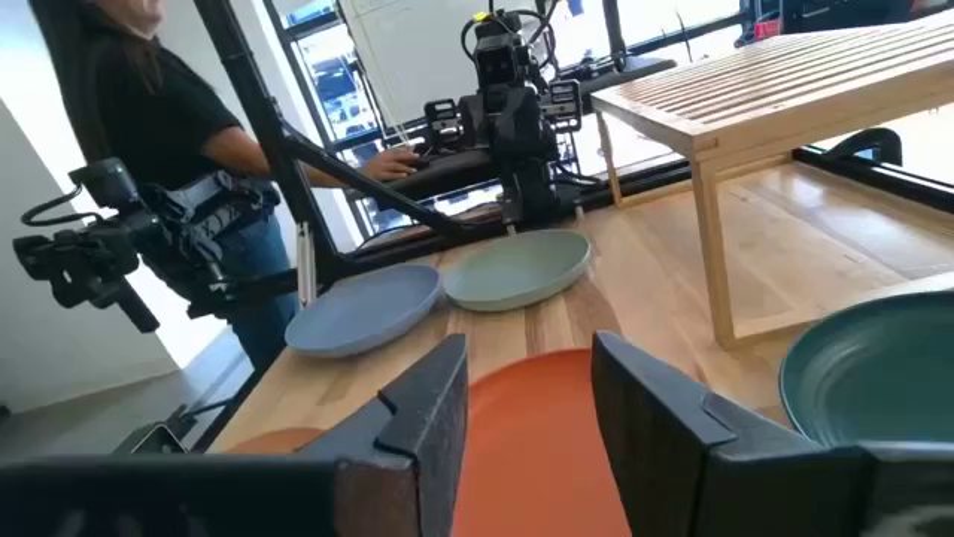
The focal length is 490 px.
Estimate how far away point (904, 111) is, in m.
0.29
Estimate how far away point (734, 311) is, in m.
0.41
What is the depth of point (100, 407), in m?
2.48
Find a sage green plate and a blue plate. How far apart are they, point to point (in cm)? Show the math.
Sage green plate: pixel (531, 263), depth ≈ 62.3 cm
Blue plate: pixel (376, 305), depth ≈ 64.7 cm
Difference in the image plane ≈ 21.2 cm
Depth difference = 64.7 - 62.3 = 2.4 cm
Distance = √(difference in the image plane² + depth difference²) = √(21.2² + 2.4²) = 21.3 cm
